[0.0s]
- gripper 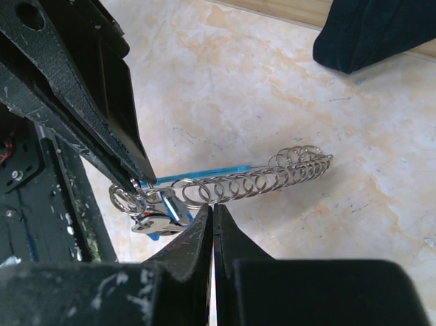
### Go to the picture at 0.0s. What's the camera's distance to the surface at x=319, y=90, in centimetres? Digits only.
28.8

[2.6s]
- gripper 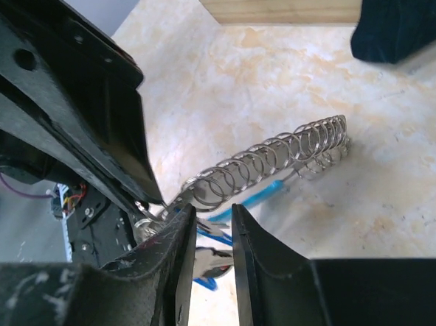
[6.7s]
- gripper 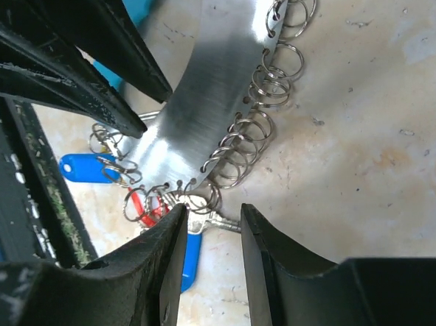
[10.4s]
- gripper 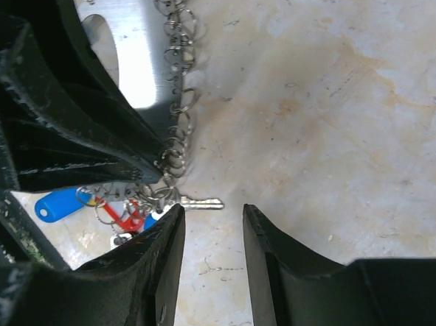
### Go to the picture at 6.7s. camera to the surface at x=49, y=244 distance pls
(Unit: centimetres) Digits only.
24.1

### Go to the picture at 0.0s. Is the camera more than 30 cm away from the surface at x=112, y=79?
No.

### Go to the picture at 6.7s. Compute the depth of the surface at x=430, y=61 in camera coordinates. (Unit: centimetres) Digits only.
13.7

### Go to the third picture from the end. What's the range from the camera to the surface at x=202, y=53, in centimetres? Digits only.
40.6

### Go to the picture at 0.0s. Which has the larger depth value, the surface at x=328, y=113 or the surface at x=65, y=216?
surface at x=65, y=216

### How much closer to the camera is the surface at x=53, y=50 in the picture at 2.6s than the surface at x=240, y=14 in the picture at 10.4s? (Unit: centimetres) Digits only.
6.1

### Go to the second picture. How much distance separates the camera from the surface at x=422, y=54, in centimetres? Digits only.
23.5

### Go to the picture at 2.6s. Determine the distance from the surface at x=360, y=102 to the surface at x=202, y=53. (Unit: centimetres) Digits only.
23.5

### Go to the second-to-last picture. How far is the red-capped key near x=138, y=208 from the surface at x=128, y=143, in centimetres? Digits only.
4.5

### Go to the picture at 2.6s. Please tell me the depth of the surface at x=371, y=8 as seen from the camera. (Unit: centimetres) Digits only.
22.9

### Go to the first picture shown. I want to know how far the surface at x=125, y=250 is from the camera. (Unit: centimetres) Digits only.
31.3

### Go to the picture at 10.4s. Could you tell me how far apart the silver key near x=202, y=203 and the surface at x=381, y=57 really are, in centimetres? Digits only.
14.6

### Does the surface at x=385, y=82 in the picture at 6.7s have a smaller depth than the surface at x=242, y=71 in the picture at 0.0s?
Yes.

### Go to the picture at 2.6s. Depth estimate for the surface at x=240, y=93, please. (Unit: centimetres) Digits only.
34.0

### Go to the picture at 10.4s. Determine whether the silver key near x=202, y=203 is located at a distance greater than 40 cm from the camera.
No.

